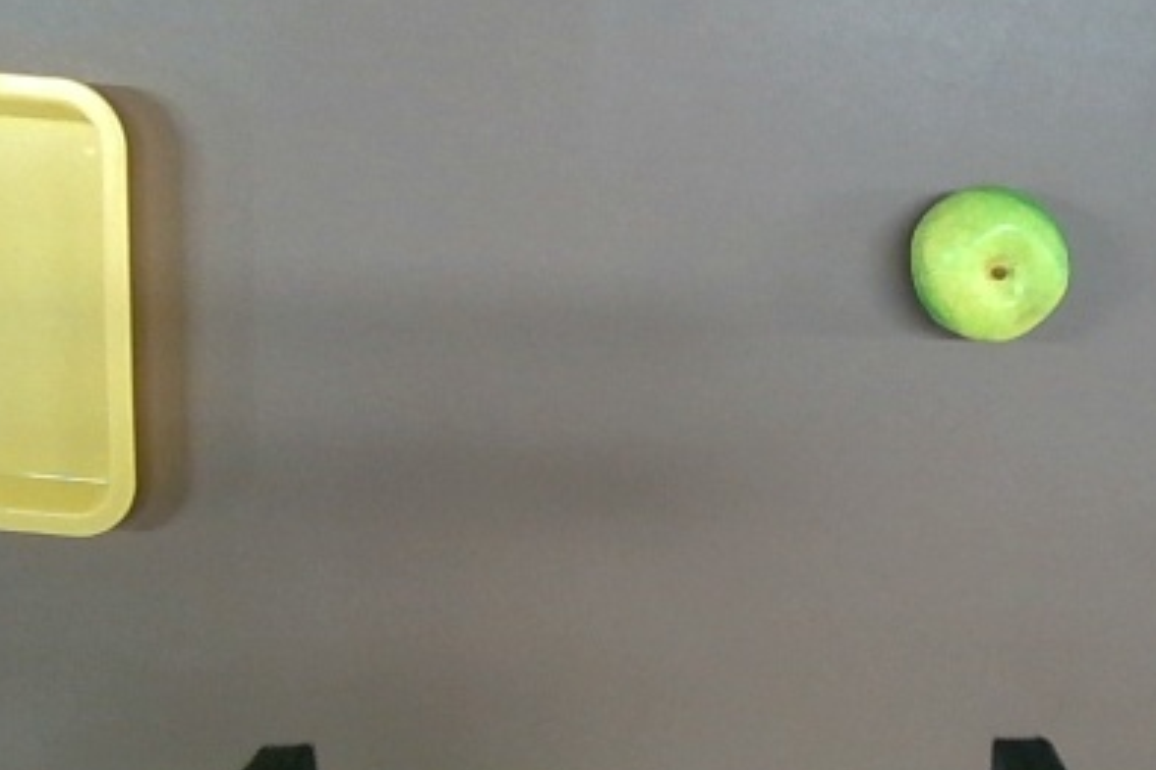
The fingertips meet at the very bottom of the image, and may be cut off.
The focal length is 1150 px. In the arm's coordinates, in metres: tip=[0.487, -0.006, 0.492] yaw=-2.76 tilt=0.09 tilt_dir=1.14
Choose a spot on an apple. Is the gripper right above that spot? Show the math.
Apple: pixel (989, 266)
Where the gripper would land: (764, 295)
Offset right in the picture ~ 0.116 m
Offset up in the picture ~ 0.023 m
Picture right, in the arm's axes = (cos(yaw), sin(yaw)) = (cos(-2.76), sin(-2.76)) = (-0.928, -0.372)
Picture up, in the arm's axes = (-sin(yaw), cos(yaw)) = (0.372, -0.928)
Move = offset right * picture right + offset up * picture up = 0.116 * (-0.928, -0.372) + 0.023 * (0.372, -0.928) = (-0.099, -0.064) m
New position = tip + move = (0.487, -0.006) + (-0.099, -0.064) = (0.388, -0.070) m
Length of the move = sqrt((-0.099)**2 + (-0.064)**2) = 0.118 m
Lined up (within 0.02 m)? 0.118 >= 0.02, so no
